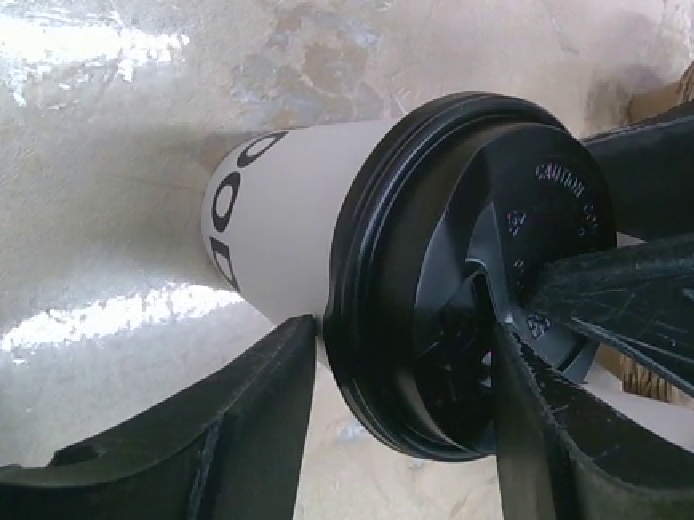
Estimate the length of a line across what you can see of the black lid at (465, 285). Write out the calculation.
Real size ≈ 8.5 cm
Opposite edges: (433, 459), (501, 97)
Size in pixels = √((501 - 433)² + (459 - 97)²) = 368 px
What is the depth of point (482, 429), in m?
0.14
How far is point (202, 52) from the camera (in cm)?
20.8
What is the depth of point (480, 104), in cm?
14.3
